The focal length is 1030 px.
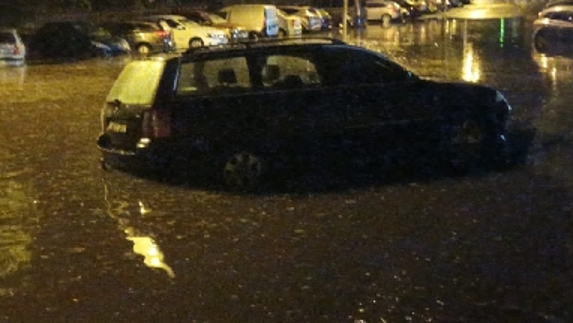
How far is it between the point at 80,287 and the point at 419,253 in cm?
269

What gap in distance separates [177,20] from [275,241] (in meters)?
30.8

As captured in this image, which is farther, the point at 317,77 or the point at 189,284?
the point at 317,77

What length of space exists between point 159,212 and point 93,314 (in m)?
3.26

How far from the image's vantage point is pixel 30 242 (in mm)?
8876

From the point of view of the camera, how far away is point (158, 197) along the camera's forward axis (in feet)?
35.4

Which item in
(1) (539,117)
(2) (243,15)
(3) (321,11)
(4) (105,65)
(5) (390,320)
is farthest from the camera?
(3) (321,11)

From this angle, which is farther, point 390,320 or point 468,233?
point 468,233

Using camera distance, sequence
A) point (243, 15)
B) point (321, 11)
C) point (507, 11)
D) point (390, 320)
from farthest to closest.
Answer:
point (507, 11) > point (321, 11) > point (243, 15) > point (390, 320)

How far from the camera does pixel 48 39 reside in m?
37.8

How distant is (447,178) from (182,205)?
9.82ft

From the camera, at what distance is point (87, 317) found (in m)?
6.78

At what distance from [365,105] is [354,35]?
34.3 meters

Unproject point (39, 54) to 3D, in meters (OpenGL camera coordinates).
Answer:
(-9.15, 3.96, -37.80)

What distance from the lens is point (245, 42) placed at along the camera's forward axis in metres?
11.5

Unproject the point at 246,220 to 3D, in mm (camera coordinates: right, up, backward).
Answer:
(-372, -545, -9622)

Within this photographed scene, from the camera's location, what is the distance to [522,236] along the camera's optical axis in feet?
28.9

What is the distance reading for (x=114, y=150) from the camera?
11346 mm

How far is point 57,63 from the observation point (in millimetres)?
33410

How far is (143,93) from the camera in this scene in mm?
10997

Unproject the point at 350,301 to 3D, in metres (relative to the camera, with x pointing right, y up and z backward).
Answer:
(0.43, -0.95, -7.06)

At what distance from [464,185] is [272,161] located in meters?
2.04

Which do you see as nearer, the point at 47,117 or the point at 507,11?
the point at 47,117
